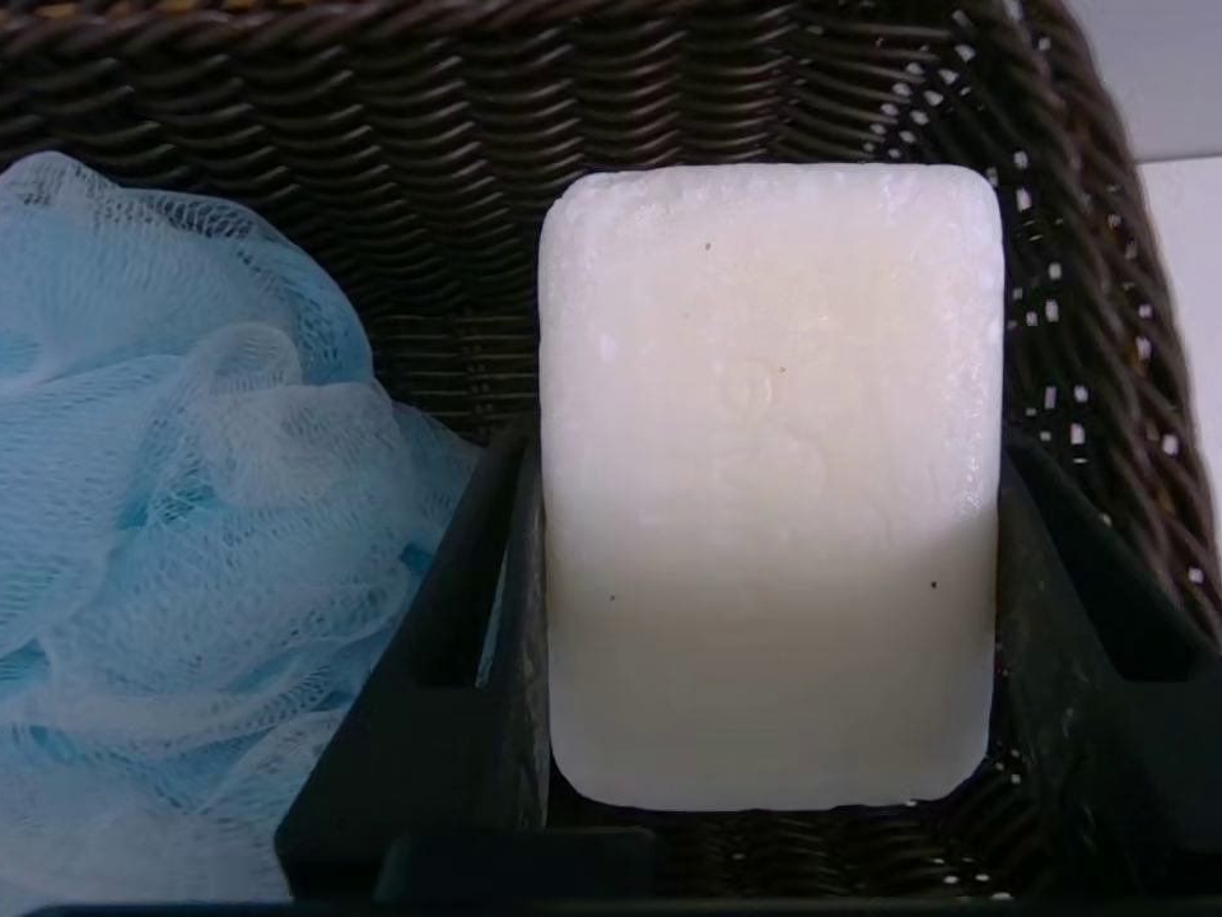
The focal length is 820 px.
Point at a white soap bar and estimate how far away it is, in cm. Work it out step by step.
Position in the image: (773, 484)
Endpoints: (770, 165), (777, 809)
Span in pixels = √((777 − 770)² + (809 − 165)²) = 644 px
Physical span ≈ 8.9 cm
Depth = focal length × physical span / span in pixels = 820 × 8.9 / 644 = 11.3 cm
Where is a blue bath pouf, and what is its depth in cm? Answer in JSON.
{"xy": [122, 511], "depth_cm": 12.1}
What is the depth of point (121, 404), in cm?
12.1
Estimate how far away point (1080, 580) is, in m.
0.100
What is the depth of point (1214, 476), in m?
0.259
